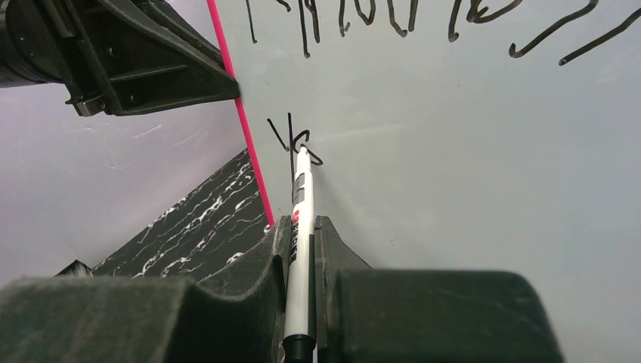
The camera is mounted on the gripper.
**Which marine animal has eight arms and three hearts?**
The octopus.

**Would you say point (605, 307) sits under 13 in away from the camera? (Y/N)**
Y

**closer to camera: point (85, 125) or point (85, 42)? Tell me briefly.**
Pretty sure it's point (85, 42).

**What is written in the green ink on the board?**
The ink is black, not green.

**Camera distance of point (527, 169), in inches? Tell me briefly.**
The depth is 5.9 in.

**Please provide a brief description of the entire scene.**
A dark gripper holds a marker against a pale, upright surface and appears to be writing on it. Black handwritten strokes run along the top, with a few more beside the marker's tip. A second dark gripper or clamp touches the pink edge of the surface at the upper left, and a black, white-veined surface is visible behind it.

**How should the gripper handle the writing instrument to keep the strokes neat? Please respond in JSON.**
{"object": "marker", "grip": "hold the barrel firmly so that it does not rotate or slip", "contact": "press the tip lightly and evenly against the surface", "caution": "avoid smearing the existing strokes"}

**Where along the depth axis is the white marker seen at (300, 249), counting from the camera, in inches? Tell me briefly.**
It's 4.7 in away.

